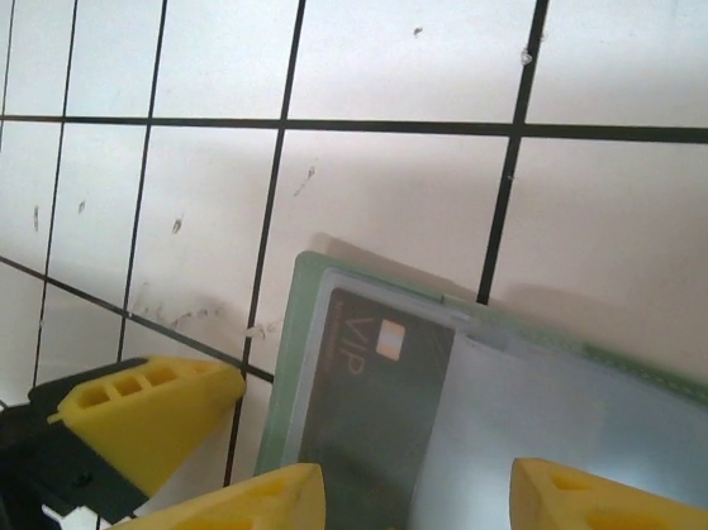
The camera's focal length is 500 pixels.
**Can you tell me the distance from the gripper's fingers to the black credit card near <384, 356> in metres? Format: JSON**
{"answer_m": 0.070}

